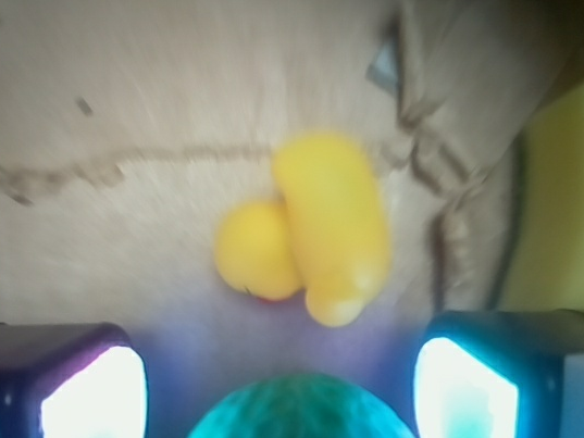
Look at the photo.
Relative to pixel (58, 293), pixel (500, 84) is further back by 22 mm.
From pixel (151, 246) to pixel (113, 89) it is 37 mm.
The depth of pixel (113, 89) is 76 mm.
